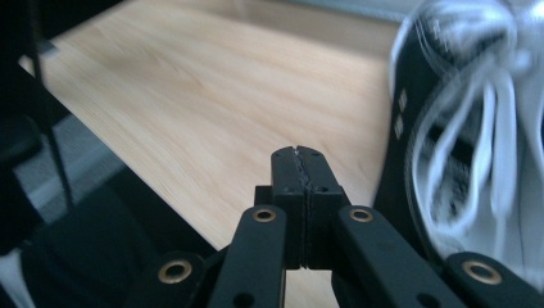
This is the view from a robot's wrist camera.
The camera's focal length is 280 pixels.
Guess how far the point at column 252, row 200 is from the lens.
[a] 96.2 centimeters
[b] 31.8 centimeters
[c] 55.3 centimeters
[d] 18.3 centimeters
d
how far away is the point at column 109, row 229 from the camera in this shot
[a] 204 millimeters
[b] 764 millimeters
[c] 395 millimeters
a
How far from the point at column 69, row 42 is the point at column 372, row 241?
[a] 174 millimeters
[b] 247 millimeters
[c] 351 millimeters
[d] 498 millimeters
d
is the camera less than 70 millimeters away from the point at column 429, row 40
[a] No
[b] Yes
a
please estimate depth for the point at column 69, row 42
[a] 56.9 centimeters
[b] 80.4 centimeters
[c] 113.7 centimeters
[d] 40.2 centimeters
d
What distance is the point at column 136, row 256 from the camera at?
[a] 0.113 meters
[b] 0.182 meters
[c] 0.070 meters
b
